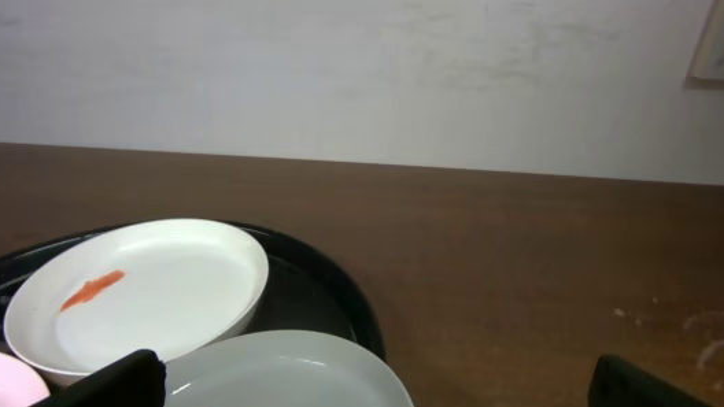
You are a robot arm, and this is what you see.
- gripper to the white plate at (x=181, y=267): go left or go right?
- Hmm, left.
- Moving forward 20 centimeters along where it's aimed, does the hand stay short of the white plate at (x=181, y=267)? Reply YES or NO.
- YES
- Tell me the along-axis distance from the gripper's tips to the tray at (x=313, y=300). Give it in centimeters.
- 23.2 centimeters in the pointing direction.
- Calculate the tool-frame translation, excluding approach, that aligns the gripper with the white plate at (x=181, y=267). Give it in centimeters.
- Go 17.6 centimeters to the left and 14.0 centimeters down.
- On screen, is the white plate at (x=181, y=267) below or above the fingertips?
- In the photo, the white plate at (x=181, y=267) is above the fingertips.
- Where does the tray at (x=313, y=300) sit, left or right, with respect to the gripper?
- Left, no doubt.
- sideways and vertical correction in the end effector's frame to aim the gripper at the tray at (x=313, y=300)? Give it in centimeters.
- In the tool frame, pointing the fingers straight at the tray at (x=313, y=300) calls for a shift of 5.2 centimeters to the left and 14.8 centimeters down.
